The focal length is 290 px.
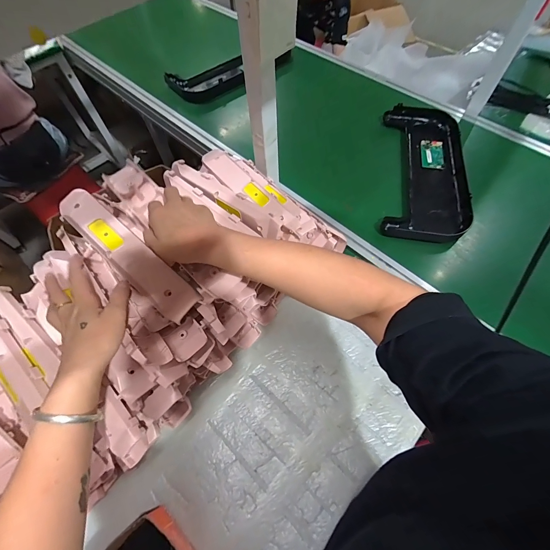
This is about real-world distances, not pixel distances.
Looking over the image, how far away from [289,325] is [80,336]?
385mm

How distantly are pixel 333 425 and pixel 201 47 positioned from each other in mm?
2080

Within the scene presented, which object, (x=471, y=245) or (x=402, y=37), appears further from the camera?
(x=402, y=37)

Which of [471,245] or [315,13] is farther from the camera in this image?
[315,13]

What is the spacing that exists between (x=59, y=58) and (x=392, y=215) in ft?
5.338

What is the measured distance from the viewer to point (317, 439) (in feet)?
1.676

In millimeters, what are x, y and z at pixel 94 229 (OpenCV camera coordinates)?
(-256, -64, 407)

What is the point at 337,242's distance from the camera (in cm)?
65.6

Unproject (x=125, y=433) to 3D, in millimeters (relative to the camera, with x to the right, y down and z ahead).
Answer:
(-187, 199, 360)

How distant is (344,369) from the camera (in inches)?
22.27

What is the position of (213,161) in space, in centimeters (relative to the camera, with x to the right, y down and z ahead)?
(-12.9, -23.7, 60.1)

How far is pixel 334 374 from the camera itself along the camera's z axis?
0.563 meters

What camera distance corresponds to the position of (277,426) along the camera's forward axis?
51.9 cm

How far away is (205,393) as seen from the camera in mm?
553

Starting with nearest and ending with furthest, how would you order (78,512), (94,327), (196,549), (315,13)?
(78,512)
(94,327)
(196,549)
(315,13)

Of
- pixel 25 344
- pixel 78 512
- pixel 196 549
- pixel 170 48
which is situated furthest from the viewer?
pixel 170 48

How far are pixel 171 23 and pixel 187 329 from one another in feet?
6.446

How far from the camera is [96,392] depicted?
277 mm

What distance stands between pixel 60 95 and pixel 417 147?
6.862ft

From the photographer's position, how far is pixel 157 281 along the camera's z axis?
0.376m

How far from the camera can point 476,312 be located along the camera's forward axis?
2.396 ft

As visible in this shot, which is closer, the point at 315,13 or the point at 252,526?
the point at 252,526

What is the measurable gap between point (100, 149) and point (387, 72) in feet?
5.957
